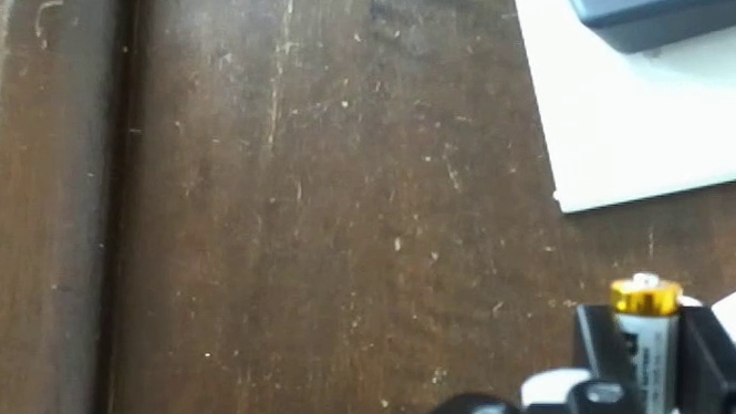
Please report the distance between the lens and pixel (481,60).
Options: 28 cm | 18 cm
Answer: 28 cm
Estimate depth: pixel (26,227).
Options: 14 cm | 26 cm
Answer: 26 cm
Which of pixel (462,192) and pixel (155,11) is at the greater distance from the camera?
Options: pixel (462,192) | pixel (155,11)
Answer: pixel (155,11)
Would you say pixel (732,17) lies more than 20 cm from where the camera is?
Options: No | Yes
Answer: Yes
